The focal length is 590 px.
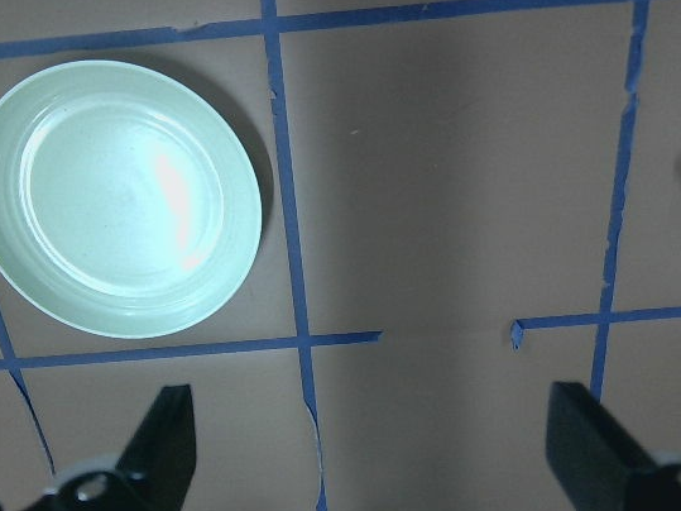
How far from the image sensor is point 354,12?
37.7 cm

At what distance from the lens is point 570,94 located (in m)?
0.400

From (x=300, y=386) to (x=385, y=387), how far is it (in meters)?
0.071

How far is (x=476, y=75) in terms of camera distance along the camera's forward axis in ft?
1.292

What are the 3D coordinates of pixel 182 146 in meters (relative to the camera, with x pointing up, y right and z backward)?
(0.074, -0.108, -0.400)

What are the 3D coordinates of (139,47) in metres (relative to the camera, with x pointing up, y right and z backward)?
(0.136, -0.131, -0.381)

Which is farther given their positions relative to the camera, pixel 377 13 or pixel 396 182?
pixel 396 182

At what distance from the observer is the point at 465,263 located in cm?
44.7

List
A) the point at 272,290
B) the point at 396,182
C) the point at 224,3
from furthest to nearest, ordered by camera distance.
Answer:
the point at 272,290 > the point at 396,182 > the point at 224,3

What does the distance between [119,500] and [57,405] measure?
1.476 ft

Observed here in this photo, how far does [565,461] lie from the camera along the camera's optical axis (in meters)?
0.136

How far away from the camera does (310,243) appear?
437 millimetres

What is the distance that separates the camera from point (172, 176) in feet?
1.341

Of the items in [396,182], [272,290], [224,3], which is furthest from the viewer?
[272,290]

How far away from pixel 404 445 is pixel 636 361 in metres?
0.202

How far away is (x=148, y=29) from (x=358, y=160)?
0.530ft

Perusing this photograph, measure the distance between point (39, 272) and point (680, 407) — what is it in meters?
0.525

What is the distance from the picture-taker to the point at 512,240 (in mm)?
441

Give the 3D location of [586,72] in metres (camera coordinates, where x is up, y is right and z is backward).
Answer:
(0.121, 0.163, -0.395)

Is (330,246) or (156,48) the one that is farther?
(330,246)

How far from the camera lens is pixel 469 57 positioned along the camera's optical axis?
38.9cm

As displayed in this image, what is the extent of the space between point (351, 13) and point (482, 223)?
0.566ft
